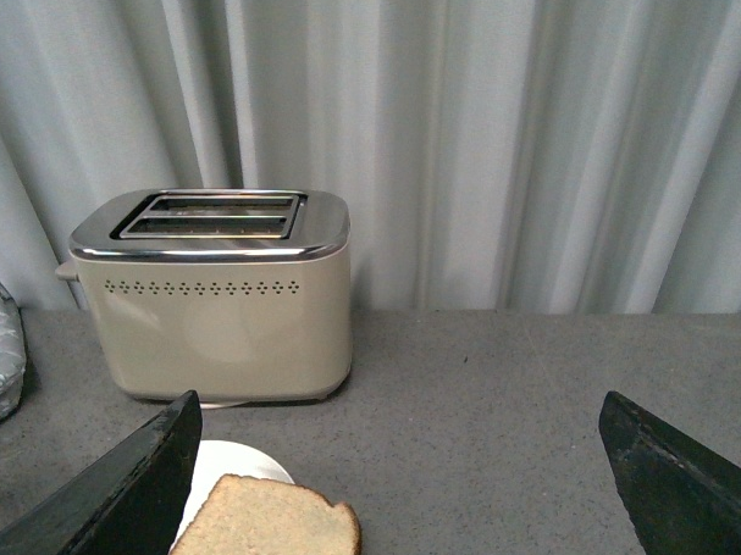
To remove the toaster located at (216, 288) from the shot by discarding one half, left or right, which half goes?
left
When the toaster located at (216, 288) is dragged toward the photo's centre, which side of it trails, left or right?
left
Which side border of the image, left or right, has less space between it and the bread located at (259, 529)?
left
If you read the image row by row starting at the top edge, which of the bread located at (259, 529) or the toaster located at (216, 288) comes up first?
the toaster
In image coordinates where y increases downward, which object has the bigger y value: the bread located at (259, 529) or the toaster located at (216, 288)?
the bread
